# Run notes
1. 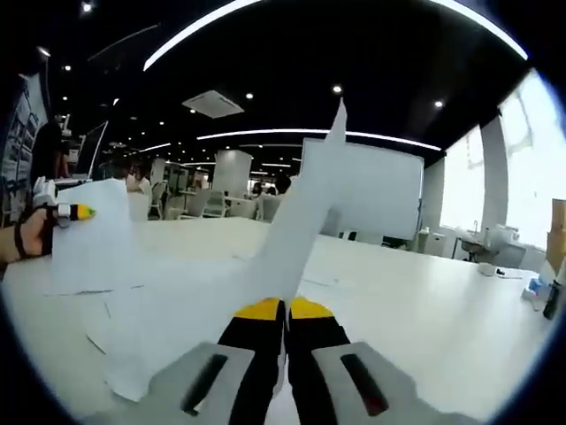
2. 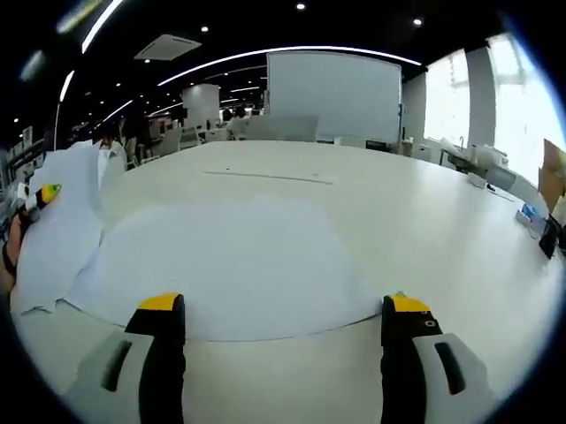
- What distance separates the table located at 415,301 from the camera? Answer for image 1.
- 11.0 inches
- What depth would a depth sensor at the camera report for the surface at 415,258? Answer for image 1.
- 25.2 inches
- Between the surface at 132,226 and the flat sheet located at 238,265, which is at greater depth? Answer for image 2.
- the surface at 132,226
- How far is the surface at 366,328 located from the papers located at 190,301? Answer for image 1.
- 9.9 inches
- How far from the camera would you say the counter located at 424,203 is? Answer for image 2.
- 10.7 inches
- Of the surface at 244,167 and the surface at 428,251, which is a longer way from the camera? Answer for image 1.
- the surface at 244,167
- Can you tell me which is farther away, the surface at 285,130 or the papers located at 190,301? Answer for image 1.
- the surface at 285,130
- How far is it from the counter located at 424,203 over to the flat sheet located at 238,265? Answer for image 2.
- 12.9 inches
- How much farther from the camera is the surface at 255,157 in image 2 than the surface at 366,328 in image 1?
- 12.8 inches
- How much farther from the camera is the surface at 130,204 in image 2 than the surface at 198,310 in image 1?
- 2.2 inches
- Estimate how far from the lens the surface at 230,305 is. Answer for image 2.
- 4.5 inches
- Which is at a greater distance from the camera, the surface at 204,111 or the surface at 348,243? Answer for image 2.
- the surface at 204,111
